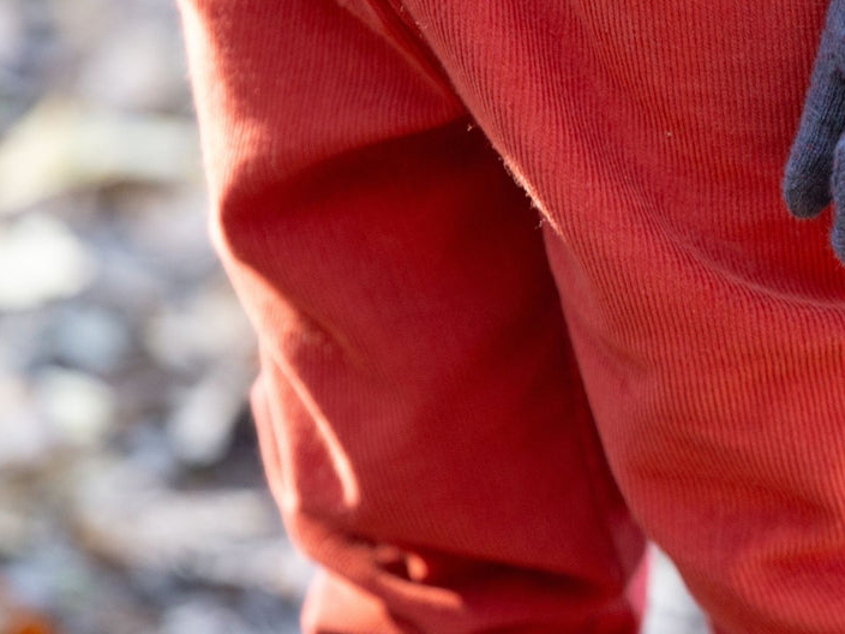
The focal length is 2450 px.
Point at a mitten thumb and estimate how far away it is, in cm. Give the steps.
Pixel: (816, 141)
Opposite edges: (801, 216), (826, 48)
Size in pixels = √((826 - 801)² + (216 - 48)²) = 170 px
Real size ≈ 4.9 cm
Distance = focal length × real size / size in pixels = 2450 × 4.9 / 170 = 70.6 cm
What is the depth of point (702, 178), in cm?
74.4
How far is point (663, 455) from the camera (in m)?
0.780
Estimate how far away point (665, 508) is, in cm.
79.4
